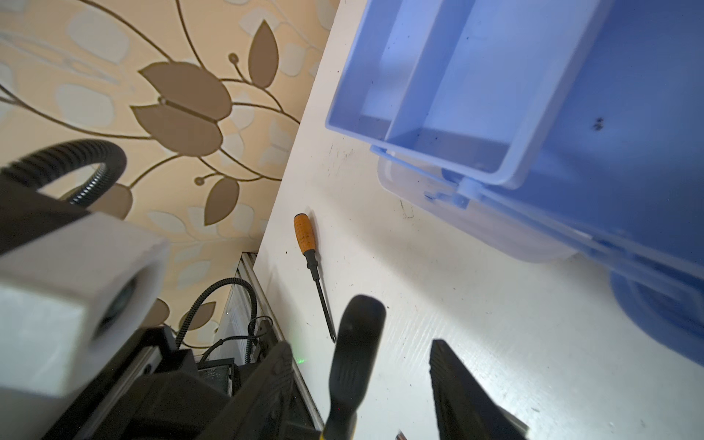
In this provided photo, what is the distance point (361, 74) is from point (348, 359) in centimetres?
15.5

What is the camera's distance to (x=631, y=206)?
9.2cm

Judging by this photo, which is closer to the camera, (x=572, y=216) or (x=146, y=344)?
(x=572, y=216)

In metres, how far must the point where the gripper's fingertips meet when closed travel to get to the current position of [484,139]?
0.097

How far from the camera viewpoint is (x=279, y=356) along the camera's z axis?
0.266ft

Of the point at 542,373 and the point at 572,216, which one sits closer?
the point at 572,216

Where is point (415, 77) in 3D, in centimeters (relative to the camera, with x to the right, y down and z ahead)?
(2.6, -6.1, 11.7)

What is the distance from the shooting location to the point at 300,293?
0.389m

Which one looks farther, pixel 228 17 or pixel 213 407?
pixel 228 17

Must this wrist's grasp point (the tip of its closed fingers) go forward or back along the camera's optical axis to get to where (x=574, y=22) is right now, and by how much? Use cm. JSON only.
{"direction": "back", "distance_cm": 2.6}

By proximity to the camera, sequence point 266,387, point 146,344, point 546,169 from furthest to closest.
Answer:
point 146,344 > point 546,169 > point 266,387

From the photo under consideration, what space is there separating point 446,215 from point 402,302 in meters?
0.093

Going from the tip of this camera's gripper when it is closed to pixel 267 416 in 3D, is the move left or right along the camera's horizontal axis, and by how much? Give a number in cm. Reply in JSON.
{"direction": "left", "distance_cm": 2.7}

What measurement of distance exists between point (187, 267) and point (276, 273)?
24.1cm

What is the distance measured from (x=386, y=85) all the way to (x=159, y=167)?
1.622 feet

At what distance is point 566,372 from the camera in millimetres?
152

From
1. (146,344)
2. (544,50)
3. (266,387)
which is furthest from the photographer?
(146,344)

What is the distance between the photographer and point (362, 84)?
16.4cm

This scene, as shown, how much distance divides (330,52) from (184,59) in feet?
0.835

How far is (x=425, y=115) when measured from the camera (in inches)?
5.01

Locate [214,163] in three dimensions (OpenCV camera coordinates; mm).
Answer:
(-302, -99, 508)

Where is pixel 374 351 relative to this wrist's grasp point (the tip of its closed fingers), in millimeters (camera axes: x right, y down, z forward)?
(7, 4, 9)

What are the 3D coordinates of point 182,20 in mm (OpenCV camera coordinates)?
(-298, -303, 410)

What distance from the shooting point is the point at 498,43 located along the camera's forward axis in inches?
4.21

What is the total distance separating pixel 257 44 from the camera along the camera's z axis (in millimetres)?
481

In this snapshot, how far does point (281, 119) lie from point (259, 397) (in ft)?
1.865

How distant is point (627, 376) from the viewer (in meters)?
0.134
